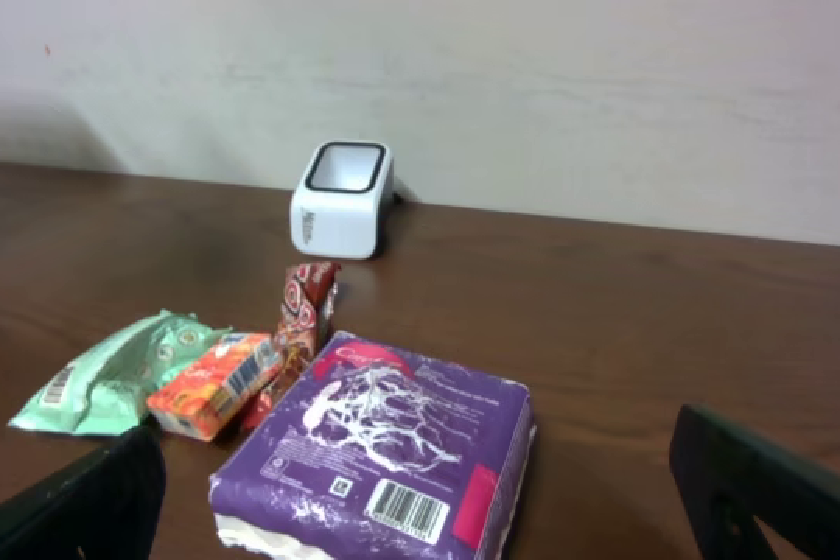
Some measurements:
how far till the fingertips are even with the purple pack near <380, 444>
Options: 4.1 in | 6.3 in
4.1 in
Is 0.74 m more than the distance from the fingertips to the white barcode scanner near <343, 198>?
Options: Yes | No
Yes
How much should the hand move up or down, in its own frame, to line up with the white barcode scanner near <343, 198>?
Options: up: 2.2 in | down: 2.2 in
down: 2.2 in
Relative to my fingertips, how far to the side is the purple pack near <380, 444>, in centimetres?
left: 1.2 cm
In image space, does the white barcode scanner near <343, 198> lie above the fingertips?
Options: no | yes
yes
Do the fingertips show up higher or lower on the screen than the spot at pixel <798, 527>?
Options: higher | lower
higher
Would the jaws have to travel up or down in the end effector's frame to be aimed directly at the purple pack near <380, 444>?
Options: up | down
down
